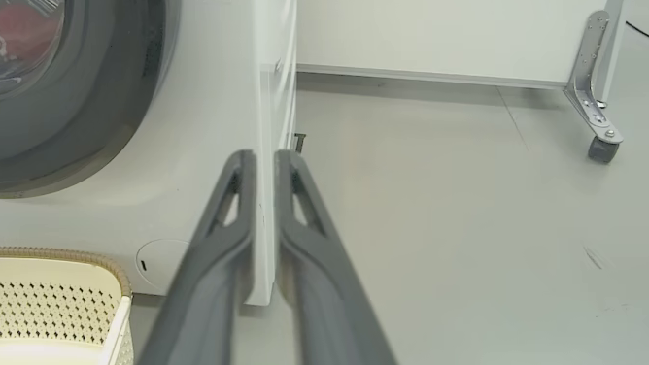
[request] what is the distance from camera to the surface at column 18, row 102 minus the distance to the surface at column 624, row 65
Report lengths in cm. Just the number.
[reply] -88.0
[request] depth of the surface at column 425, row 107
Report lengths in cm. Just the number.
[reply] 106.7
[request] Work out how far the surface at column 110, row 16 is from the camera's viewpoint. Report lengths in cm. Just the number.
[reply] 33.0
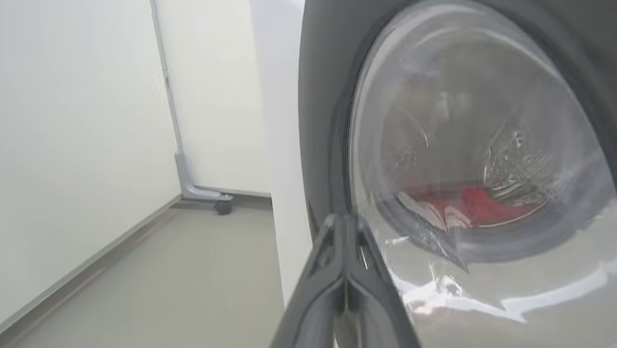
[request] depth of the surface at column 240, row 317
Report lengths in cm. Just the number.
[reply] 77.0
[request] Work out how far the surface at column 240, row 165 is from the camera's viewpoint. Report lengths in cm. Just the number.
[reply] 121.8
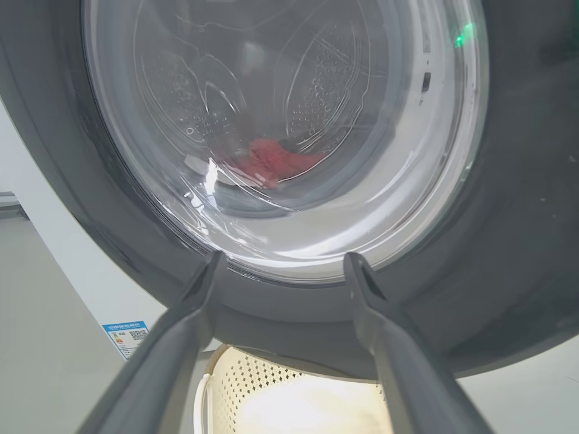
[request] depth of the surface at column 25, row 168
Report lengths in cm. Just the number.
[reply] 28.1
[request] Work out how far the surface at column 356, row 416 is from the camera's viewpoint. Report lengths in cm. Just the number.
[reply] 43.8
